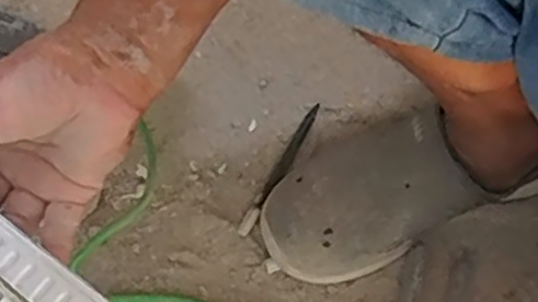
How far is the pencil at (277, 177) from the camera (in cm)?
59.0
